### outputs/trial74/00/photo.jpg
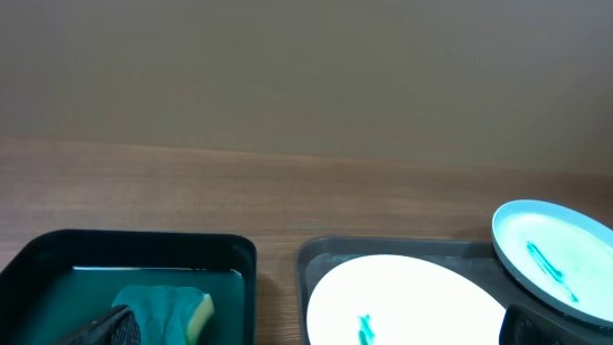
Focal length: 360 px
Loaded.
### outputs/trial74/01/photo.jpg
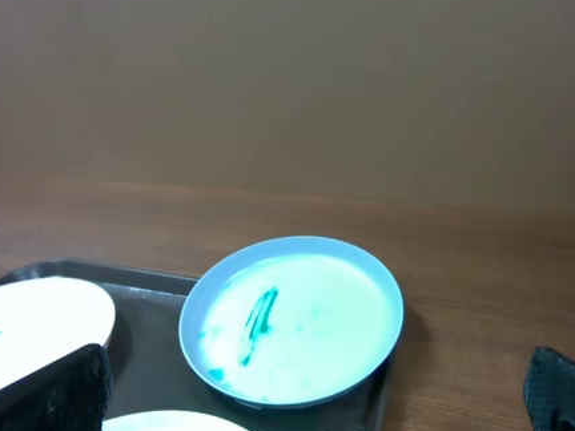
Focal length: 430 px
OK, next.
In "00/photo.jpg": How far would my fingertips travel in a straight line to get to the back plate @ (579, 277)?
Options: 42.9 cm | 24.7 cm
42.9 cm

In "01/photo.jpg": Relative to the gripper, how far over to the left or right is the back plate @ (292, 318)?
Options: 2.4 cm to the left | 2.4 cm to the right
2.4 cm to the left

